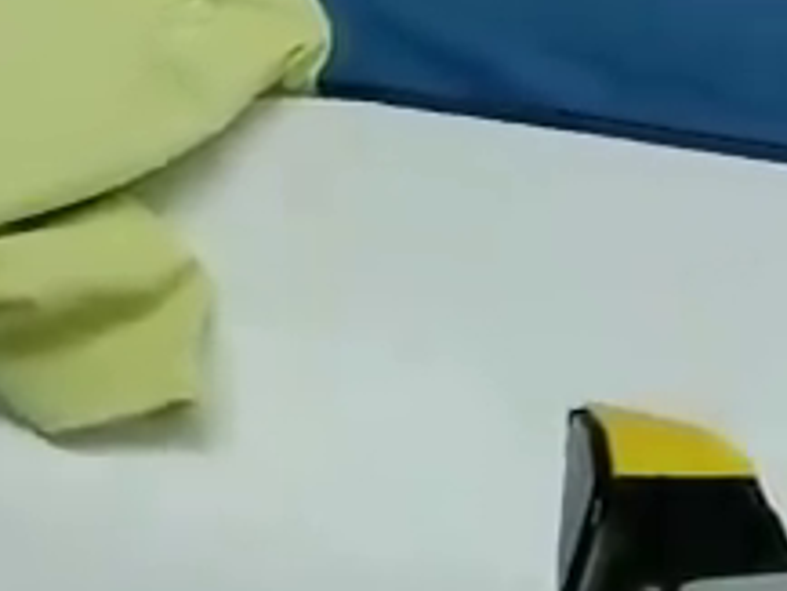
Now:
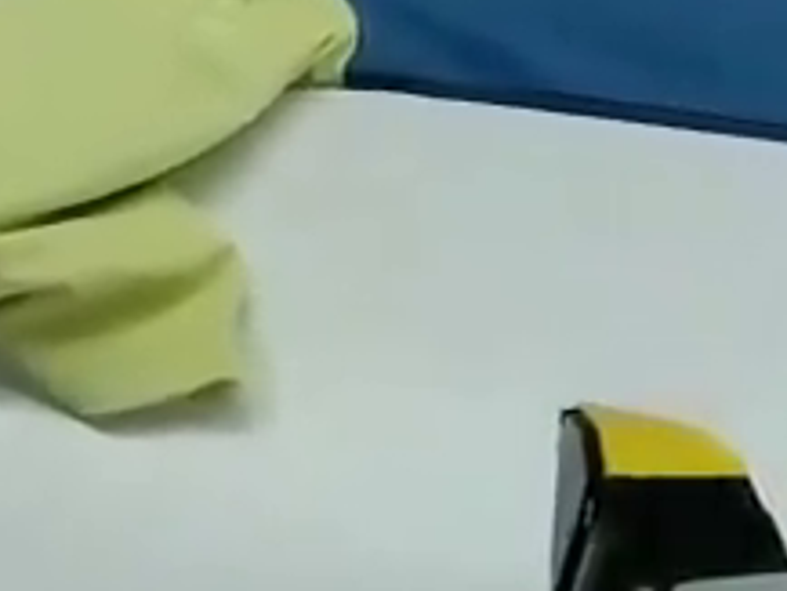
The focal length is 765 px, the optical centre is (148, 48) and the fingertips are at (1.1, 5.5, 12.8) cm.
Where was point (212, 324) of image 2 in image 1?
[172, 341]
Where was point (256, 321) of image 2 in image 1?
[219, 338]
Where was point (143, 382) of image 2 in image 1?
[101, 399]
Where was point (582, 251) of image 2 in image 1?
[558, 270]
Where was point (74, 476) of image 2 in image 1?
[39, 490]
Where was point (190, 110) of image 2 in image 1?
[158, 118]
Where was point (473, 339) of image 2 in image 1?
[442, 359]
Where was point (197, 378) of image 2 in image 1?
[155, 398]
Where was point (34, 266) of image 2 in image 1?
out of view
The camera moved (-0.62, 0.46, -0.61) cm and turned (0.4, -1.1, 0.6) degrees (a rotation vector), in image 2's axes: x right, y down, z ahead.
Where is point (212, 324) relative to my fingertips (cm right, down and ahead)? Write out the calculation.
In image 1: (172, 341)
Lens distortion: too large to triangulate
Depth: about 21.3 cm
Right of the camera: about 1.9 cm
Down from the camera: about 8.1 cm
From the fingertips = (right, down, depth) - fingertips = (1.9, 8.1, 21.3) - (1.1, 5.5, 12.8) = (0.8, 2.6, 8.5) cm
Would the fingertips close on that exact spot? no
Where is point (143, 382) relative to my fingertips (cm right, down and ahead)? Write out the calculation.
In image 1: (101, 399)
Lens distortion: too large to triangulate
Depth: about 20.4 cm
Right of the camera: about -0.2 cm
Down from the camera: about 9.5 cm
From the fingertips = (right, down, depth) - fingertips = (-0.2, 9.5, 20.4) - (1.1, 5.5, 12.8) = (-1.3, 4.0, 7.6) cm
Would the fingertips close on that exact spot? no
